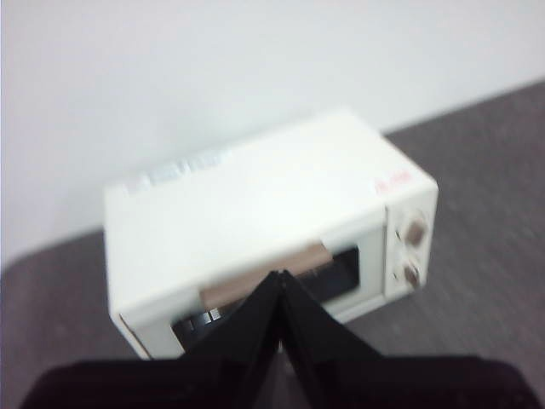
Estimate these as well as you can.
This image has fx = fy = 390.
1.7 m: is the spot at [134, 134] farther than that from the camera?
a. Yes
b. No
Answer: b. No
what depth is the oven near [265, 231] at
a. 1.52 m
b. 0.21 m
c. 0.78 m
d. 0.40 m
Answer: d. 0.40 m
Which is the closer of the two, the spot at [215, 365] or the spot at [205, 114]?
a. the spot at [215, 365]
b. the spot at [205, 114]
Answer: a. the spot at [215, 365]
What's the 3D distance the spot at [215, 365] to the spot at [134, 134]?
a. 1.31 m
b. 0.71 m
c. 0.38 m
d. 2.43 m
Answer: b. 0.71 m
Work out how far the spot at [81, 332] is from the camera's viewpoint.
a. 0.60 m
b. 1.24 m
Answer: a. 0.60 m
